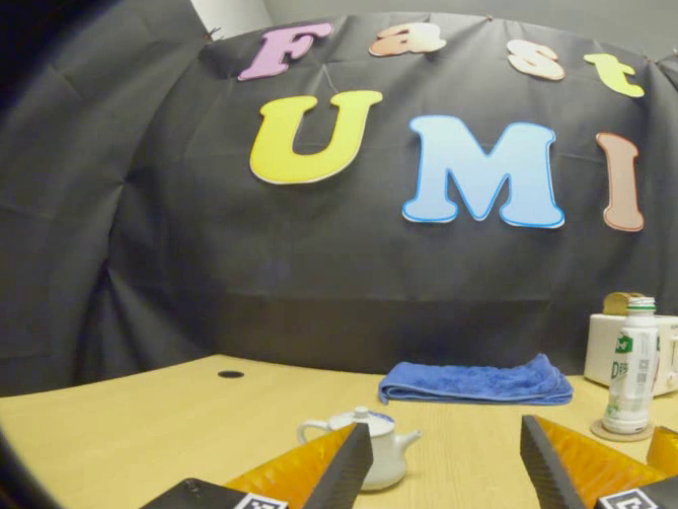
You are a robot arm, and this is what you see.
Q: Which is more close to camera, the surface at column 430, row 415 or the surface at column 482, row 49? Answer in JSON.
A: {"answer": "surface at column 430, row 415"}
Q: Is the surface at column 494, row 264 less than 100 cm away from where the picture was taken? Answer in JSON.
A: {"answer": true}
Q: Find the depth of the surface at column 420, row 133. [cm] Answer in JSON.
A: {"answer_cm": 75.0}
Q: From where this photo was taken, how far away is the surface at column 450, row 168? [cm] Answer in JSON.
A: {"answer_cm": 71.0}
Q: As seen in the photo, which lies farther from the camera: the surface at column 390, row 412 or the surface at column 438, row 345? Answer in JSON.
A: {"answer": "surface at column 438, row 345"}
